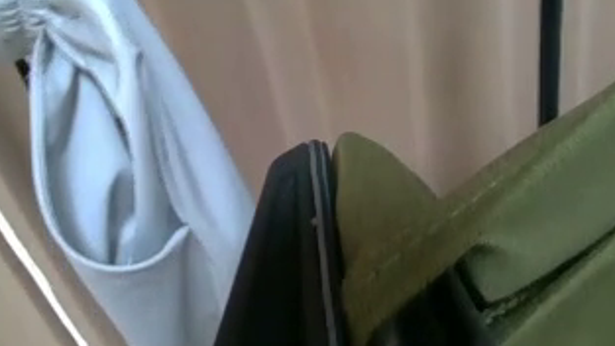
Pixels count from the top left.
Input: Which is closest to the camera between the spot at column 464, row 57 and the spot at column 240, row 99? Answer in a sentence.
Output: From the camera's viewpoint, the closer of the spot at column 464, row 57 and the spot at column 240, row 99 is the spot at column 240, row 99.
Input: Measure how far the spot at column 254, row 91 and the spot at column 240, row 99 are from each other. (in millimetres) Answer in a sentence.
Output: The direct distance between the spot at column 254, row 91 and the spot at column 240, row 99 works out to 21 millimetres.
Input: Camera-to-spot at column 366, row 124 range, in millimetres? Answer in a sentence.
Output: From the viewpoint of this photo, the spot at column 366, row 124 is 969 millimetres away.
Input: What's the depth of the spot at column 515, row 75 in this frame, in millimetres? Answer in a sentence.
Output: The range from the camera to the spot at column 515, row 75 is 1059 millimetres.
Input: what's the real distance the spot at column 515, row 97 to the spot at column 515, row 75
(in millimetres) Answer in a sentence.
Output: In the real scene, the spot at column 515, row 97 and the spot at column 515, row 75 are separated by 41 millimetres, point to point.
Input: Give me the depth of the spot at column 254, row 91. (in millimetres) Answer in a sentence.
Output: Along the camera's viewing axis, the spot at column 254, row 91 is 853 millimetres out.
